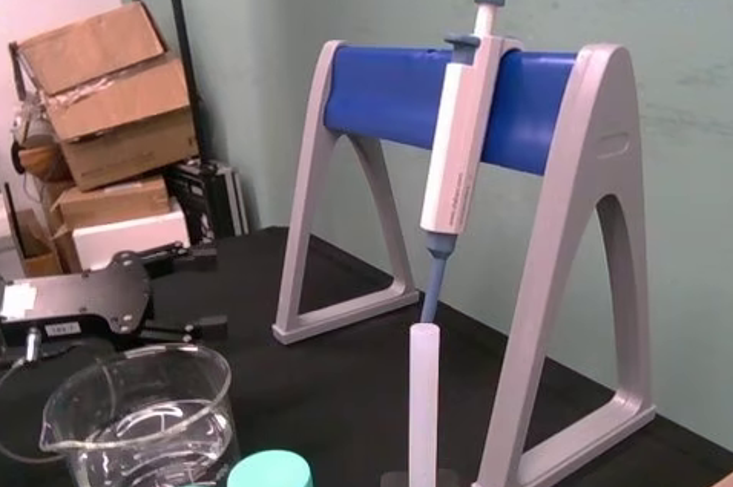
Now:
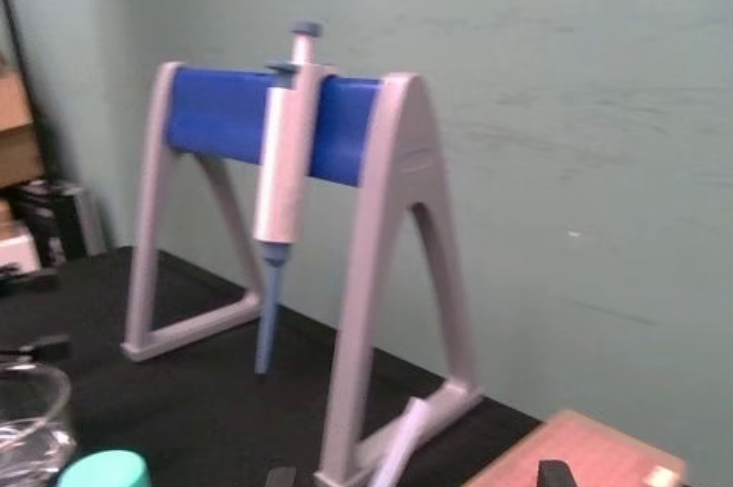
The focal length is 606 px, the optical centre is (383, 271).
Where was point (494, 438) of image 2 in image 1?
[672, 465]
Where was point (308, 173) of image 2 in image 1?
[481, 158]
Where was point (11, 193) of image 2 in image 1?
[169, 171]
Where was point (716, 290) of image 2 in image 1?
out of view
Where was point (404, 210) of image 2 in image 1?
[593, 202]
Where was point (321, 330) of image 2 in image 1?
[469, 324]
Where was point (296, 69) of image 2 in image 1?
[477, 42]
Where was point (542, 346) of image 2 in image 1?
[711, 358]
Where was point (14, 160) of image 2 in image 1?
[173, 140]
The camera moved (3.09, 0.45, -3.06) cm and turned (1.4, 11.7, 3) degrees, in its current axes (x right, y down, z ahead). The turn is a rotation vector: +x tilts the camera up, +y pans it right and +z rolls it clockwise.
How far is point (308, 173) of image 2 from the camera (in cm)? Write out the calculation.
Match in image 1: (481, 158)
Lens distortion: small
Without the rotation = (481, 158) rotated by (-1.4, -11.7, -3) degrees = (351, 173)
Disparity in x = 351 - 308 = 43 px
Pixels from centre = 351 - 383 = -32 px
Depth = (focal length * move right - pixels from centre * move ahead) / disparity = (606 * 3.09 - (-32) * (-3.06)) / 43 = (1872.54 - 97.92) / 43 = 1774.62 / 43 = 41.3 cm
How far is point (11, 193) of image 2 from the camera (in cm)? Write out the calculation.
Match in image 1: (169, 171)
Lens distortion: small
Without the rotation = (169, 171) rotated by (-1.4, -11.7, -3) degrees = (13, 193)
Disparity in x = 13 - 11 = 2 px, too small to triangulate
Depth ~ 170.1 cm
